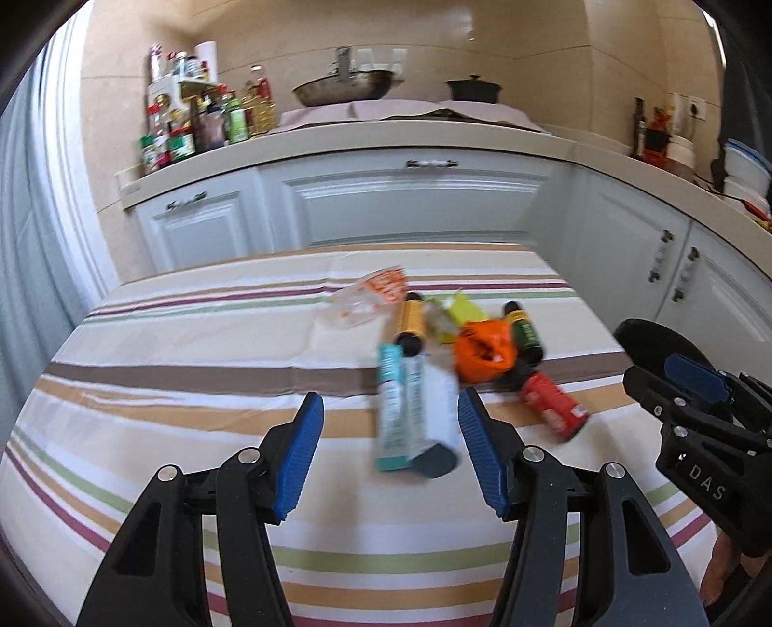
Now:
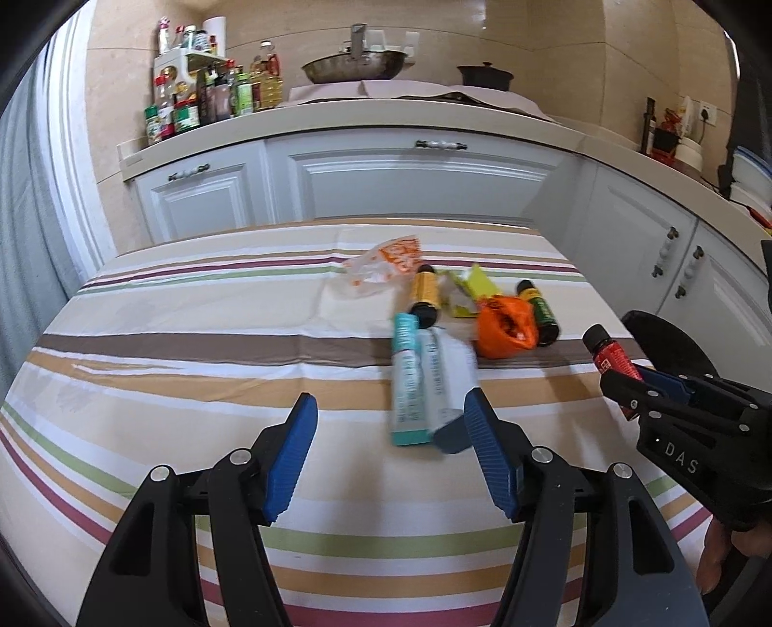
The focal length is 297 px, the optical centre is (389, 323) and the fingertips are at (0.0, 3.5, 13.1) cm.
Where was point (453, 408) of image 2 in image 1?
[430, 437]
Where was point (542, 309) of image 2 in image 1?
[525, 332]
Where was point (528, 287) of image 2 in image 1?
[513, 309]
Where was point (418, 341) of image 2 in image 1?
[402, 371]
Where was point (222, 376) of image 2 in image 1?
[221, 407]
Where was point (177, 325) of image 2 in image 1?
[179, 357]
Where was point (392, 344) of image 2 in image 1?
[378, 374]
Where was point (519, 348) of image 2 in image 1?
[502, 372]
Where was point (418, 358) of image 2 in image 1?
[402, 387]
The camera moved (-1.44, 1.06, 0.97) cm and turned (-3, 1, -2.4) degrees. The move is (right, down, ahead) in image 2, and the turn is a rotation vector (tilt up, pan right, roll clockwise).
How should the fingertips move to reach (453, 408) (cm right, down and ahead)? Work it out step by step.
Match in image 1: (430, 437)
Lens distortion: small
Without the rotation = (430, 437) rotated by (3, -1, 2.4) degrees = (420, 421)
Shift in x = 420 - 453 = -33 px
Pixels from centre = 420 - 389 = 31 px
Depth = (focal length · move right - pixels from centre · move ahead) / shift = (297 · (-1.44) - 31 · 0.97) / (-33) = (-427.68 - 30.07) / (-33) = -457.75 / (-33) = 13.9 cm
Right of the camera ≈ 3.1 cm
Down from the camera ≈ 4.1 cm
Offset = (right, down, depth) - fingertips = (3.1, 4.1, 13.9) - (0.0, 3.5, 13.1) = (3.1, 0.6, 0.8) cm
Between the fingers? maybe
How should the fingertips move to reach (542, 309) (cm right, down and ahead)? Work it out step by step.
Match in image 1: (525, 332)
Lens distortion: too large to triangulate
Depth by eye ≈ 21.2 cm
Right of the camera ≈ 12.0 cm
Down from the camera ≈ -1.1 cm
Offset = (right, down, depth) - fingertips = (12.0, -1.1, 21.2) - (0.0, 3.5, 13.1) = (12.0, -4.6, 8.1) cm
Between the fingers? no
